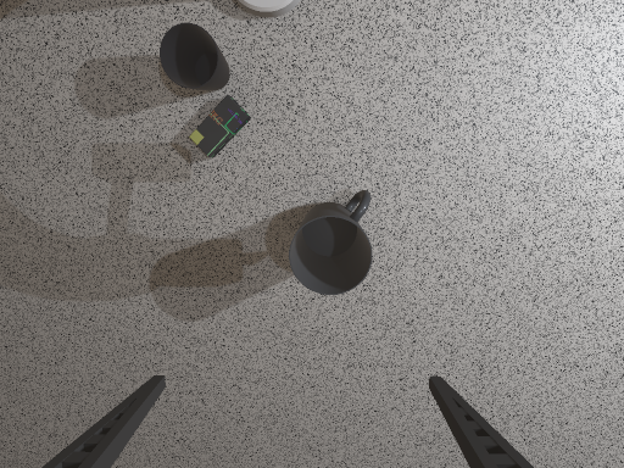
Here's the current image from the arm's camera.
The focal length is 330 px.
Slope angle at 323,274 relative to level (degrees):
87
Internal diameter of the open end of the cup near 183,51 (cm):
5.5
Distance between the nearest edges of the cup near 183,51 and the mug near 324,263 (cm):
16.4
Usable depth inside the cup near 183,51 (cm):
6.5
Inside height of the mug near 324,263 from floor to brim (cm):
10.3
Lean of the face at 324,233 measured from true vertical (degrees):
90
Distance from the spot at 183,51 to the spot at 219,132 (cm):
8.6
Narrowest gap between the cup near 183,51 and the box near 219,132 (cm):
1.1
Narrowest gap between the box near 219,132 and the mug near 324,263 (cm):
12.7
